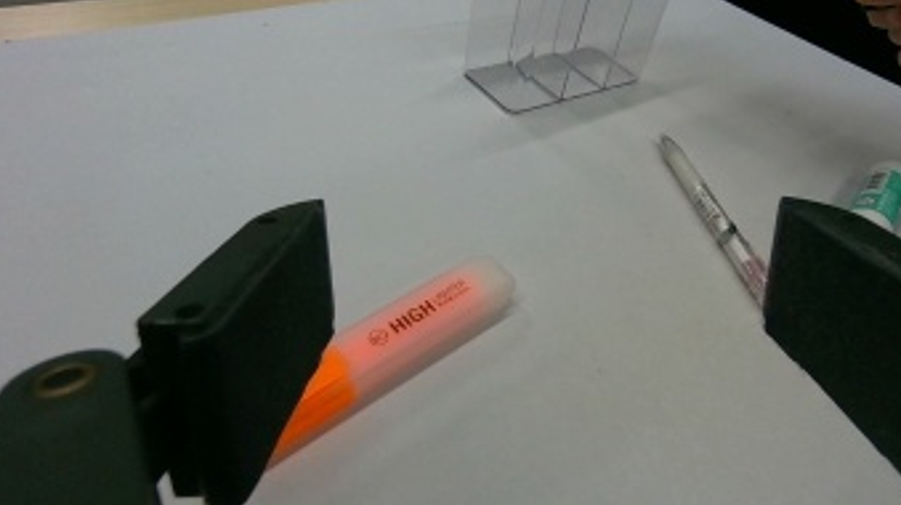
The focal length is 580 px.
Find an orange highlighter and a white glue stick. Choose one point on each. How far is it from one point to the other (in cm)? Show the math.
Orange highlighter: at (407, 336), depth ~ 21.7 cm
White glue stick: at (875, 192), depth ~ 32.6 cm
Difference in the image plane ~ 25.3 cm
Depth difference = 32.6 - 21.7 = 10.9 cm
Straight-line distance = sqrt(difference in the image plane**2 + depth difference**2) = sqrt(25.3**2 + 10.9**2) = 27.5 cm
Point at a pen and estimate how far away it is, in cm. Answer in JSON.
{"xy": [713, 216], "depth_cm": 31.7}
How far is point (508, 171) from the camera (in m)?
0.33
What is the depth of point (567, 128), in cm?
37.1
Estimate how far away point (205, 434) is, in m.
0.06
